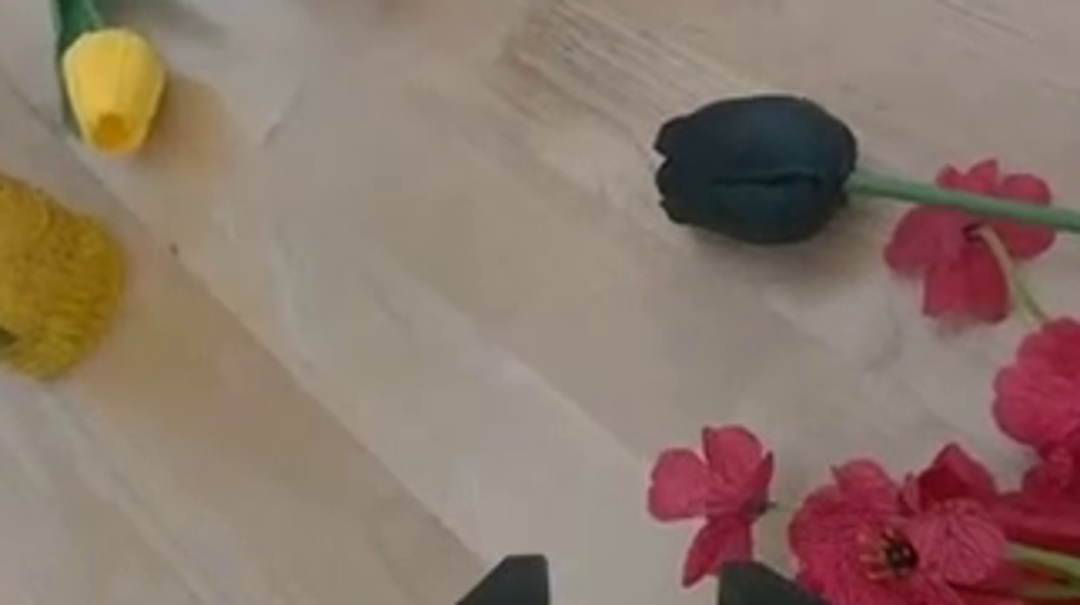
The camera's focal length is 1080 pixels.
Does the dark bud at (753, 172) measure less than 9 centimetres from side to side? Write 1 for yes and 0 for no.
=> 1
What's the range from the camera to the yellow bud at (108, 68) (cm)? No need to be exact. Say it as you would aloud.
=> thirty-seven centimetres
Am I right that the yellow bud at (108, 68) is wider than 8 centimetres? Write 1 for yes and 0 for no.
=> 0
